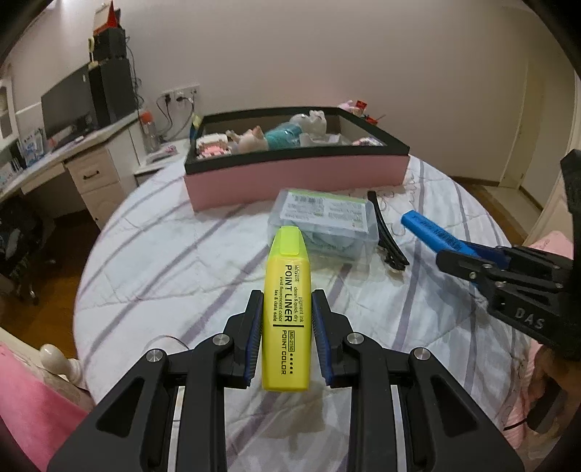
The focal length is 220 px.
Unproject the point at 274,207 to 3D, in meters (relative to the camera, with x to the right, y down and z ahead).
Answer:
(-0.009, -0.026, 0.186)

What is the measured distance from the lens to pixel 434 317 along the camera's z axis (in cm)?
13.7

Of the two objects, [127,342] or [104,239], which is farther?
[104,239]

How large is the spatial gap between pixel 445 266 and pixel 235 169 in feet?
0.691

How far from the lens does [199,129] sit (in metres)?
0.305

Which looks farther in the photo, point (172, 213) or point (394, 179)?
point (394, 179)

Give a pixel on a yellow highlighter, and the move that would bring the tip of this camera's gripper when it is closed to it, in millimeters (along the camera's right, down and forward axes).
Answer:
[286,312], offset (1, 1, -25)

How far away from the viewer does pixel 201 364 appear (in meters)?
0.062

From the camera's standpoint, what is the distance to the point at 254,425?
9.1 centimetres

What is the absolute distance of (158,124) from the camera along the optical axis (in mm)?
1103

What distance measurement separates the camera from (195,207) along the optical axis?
0.767 feet

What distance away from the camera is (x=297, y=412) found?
0.321 feet

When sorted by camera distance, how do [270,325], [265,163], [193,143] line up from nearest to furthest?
[270,325]
[265,163]
[193,143]

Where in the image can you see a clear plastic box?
(323, 224)

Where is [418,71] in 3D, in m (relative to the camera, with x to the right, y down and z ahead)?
(0.978, -1.228, 1.071)

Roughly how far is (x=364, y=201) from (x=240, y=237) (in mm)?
118

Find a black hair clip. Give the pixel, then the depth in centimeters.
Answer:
(386, 234), 18.6 centimeters

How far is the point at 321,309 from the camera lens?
97mm

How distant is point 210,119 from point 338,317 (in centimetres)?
40.8

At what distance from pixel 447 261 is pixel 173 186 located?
0.320 meters
